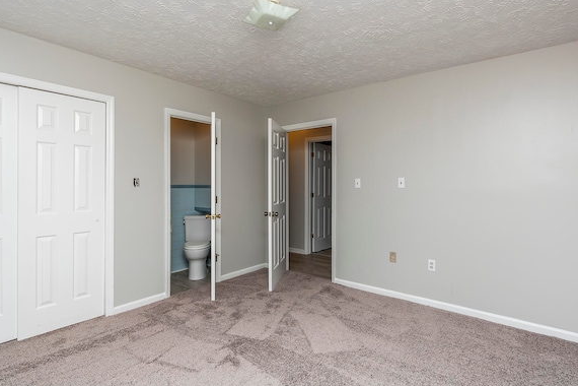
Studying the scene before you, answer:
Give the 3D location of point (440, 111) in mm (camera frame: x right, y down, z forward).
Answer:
(1495, -804, 3032)

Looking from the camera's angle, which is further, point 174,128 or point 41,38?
point 174,128

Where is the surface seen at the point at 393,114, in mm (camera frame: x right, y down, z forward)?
(1136, -848, 3346)

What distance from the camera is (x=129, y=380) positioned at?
78.9 inches

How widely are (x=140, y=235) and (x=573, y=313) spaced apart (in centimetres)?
385

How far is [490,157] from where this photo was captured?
108 inches

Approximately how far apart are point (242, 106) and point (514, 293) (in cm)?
366

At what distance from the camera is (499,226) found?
272cm

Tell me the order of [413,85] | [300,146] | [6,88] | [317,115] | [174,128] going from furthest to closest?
[300,146], [174,128], [317,115], [413,85], [6,88]

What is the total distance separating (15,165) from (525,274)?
4209 mm

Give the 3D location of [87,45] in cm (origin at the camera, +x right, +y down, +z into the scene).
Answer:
(-164, -121, 265)

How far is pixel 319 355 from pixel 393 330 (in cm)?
74

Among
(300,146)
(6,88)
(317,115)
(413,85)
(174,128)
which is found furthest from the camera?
(300,146)

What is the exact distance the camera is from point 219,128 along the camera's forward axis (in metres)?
3.97

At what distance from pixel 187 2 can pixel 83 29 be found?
0.95 metres

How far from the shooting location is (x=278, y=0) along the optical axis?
1947 mm

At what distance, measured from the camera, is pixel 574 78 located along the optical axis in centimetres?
235

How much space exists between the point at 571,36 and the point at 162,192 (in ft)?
12.5

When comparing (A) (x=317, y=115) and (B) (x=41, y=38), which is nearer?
(B) (x=41, y=38)

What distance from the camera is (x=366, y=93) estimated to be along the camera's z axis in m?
3.55

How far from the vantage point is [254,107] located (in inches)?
175

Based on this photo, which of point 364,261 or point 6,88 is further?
point 364,261

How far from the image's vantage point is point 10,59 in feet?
8.07
